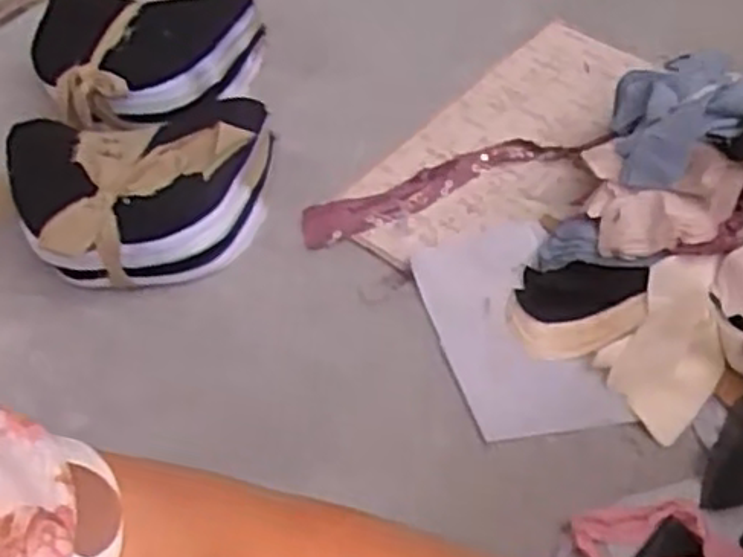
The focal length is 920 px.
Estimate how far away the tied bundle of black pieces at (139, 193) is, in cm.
108.8
